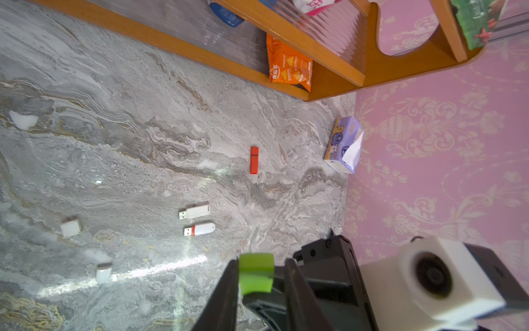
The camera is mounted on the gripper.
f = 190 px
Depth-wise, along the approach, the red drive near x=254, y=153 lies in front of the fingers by 30 centimeters.
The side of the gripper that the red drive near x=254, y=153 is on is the left.
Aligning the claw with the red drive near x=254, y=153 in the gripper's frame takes 2 centimeters to the left and 7 centimeters down.
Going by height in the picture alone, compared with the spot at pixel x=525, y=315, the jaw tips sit higher.
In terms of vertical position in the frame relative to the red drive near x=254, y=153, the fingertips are further down.
